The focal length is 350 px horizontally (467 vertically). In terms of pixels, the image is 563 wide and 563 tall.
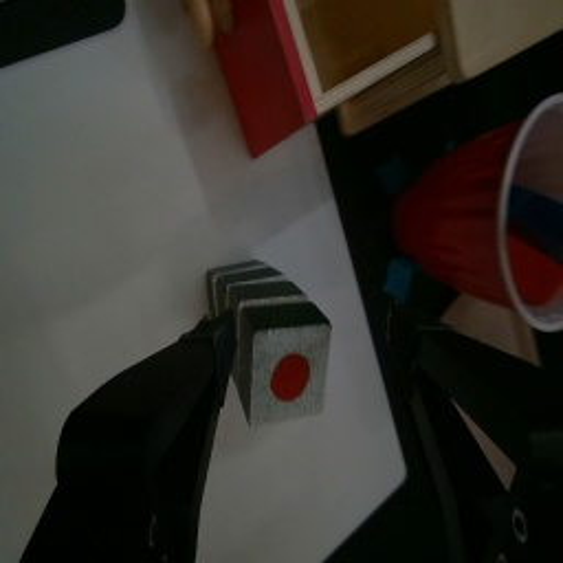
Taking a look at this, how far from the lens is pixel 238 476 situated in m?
0.250

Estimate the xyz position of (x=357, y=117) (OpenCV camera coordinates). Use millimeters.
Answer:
(55, -93, 259)

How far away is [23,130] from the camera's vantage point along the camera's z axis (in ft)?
0.610

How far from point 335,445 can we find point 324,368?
140 mm

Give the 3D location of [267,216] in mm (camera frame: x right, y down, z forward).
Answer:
(-12, -35, 245)

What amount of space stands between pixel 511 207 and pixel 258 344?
0.147 meters

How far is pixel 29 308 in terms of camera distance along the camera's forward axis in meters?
0.193

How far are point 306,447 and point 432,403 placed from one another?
17.2 centimetres

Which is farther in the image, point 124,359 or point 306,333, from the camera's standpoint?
point 124,359

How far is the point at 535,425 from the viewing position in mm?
70

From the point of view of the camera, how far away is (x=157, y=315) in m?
0.220

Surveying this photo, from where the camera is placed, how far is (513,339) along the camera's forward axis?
35.9cm

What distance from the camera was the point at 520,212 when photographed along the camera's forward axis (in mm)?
180

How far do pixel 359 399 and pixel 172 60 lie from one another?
234mm

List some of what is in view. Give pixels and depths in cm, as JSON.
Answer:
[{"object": "white cutting board", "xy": [133, 199], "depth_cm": 21.0}, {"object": "sushi roll", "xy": [282, 363], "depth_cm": 15.4}]

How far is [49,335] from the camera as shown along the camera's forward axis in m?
0.197

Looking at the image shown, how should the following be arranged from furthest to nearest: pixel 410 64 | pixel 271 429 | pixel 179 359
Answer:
pixel 271 429, pixel 410 64, pixel 179 359

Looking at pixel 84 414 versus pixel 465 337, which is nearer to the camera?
pixel 84 414
